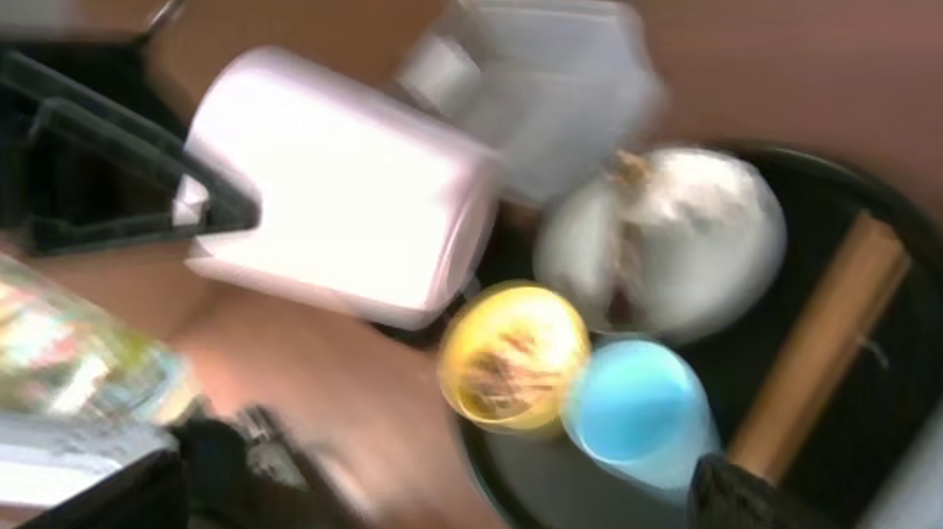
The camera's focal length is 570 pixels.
Q: To tap the light blue cup on the edge nearest to the gripper, which edge should the gripper aim for, left or right as seen by the camera?
A: left
Q: Say the light blue cup is blown rightward. Does it drift toward the edge or the middle of the image?
A: the edge
